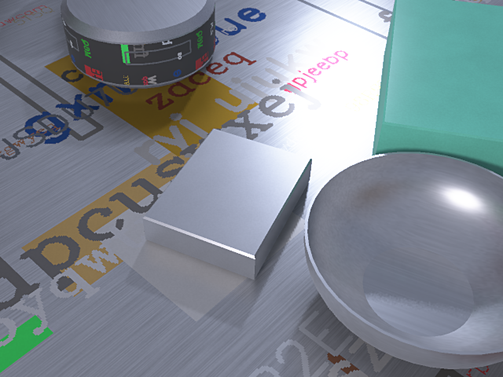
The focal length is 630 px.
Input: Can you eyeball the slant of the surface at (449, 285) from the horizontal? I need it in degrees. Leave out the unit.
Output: 0
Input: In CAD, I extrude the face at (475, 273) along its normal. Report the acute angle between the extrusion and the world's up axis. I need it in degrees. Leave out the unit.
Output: 28
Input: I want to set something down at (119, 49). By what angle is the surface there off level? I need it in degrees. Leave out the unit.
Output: 90
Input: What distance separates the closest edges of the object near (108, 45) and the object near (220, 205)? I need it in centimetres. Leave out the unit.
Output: 5.7
